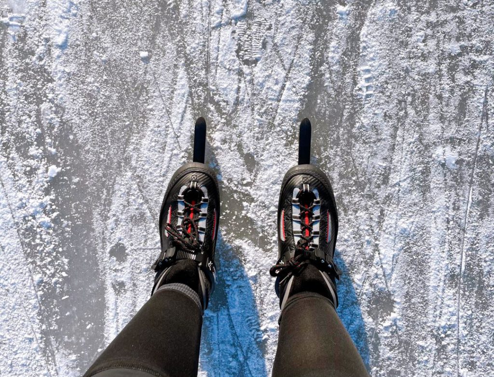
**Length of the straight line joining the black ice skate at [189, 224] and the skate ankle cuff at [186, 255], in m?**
0.062 m

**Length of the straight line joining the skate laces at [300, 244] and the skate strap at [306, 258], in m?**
0.034 m

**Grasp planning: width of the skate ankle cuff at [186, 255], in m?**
0.105 m

